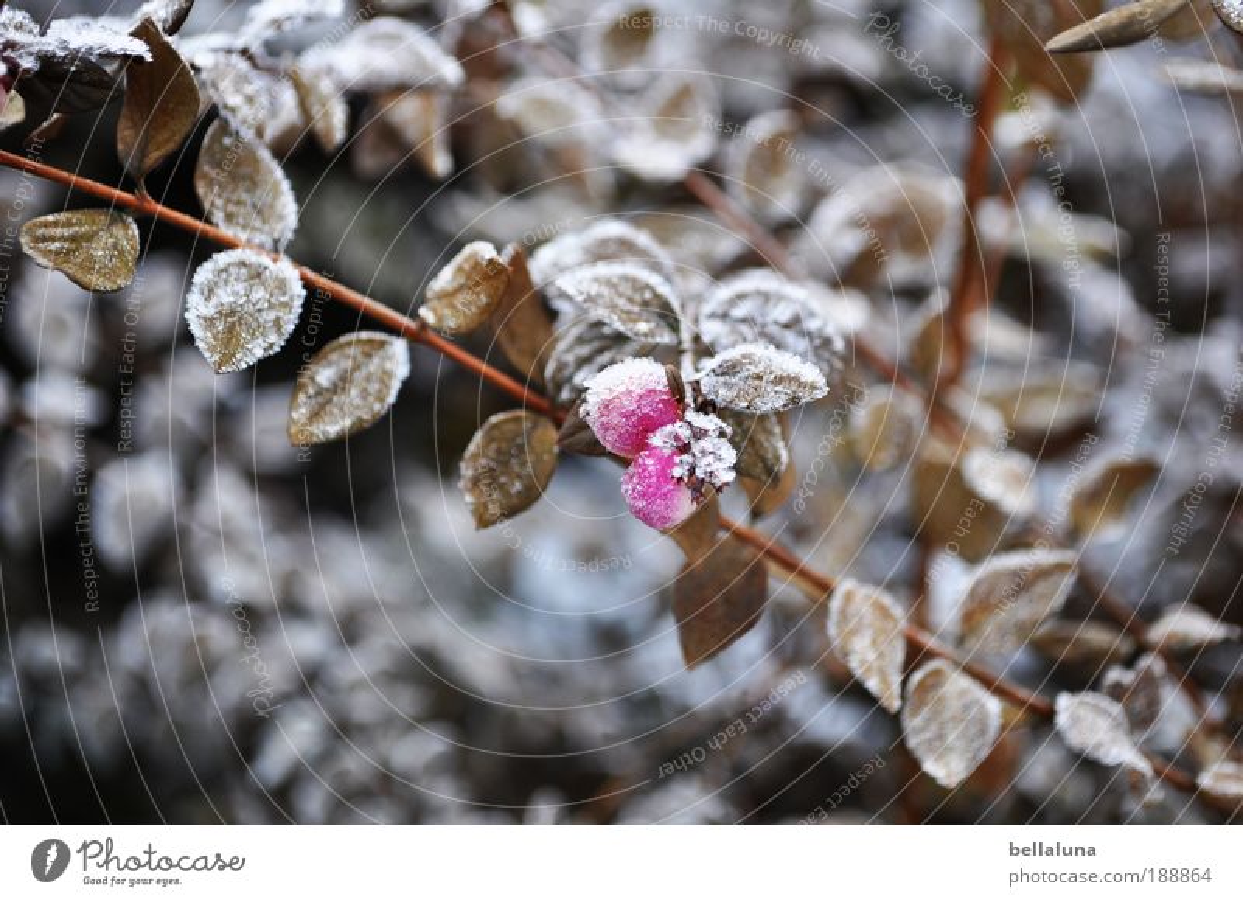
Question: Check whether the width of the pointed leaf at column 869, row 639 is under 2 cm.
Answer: yes

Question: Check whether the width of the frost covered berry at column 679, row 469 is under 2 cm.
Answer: yes

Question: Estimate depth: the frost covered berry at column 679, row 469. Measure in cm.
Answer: 15.9 cm

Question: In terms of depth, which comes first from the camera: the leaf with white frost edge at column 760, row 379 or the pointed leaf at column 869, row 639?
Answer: the leaf with white frost edge

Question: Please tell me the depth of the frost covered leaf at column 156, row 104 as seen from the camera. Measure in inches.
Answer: 6.3 in

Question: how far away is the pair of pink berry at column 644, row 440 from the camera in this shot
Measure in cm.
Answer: 16.1 cm

